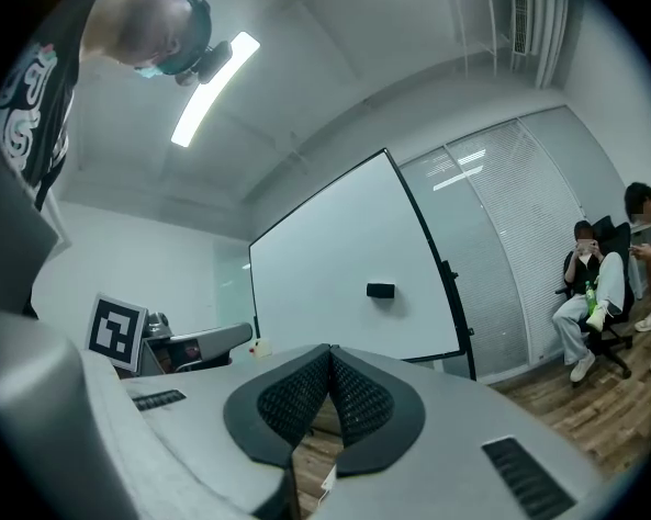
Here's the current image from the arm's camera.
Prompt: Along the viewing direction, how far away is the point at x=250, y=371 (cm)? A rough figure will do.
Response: Estimated at 7 cm.

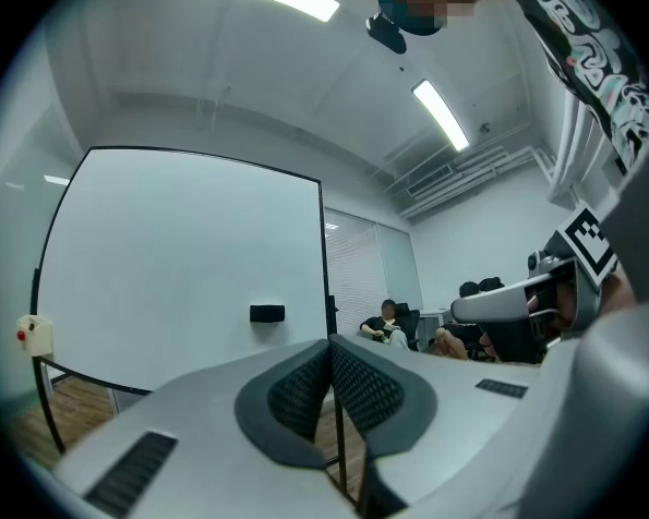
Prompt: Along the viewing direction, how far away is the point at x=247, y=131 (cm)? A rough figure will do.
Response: Estimated at 177 cm.

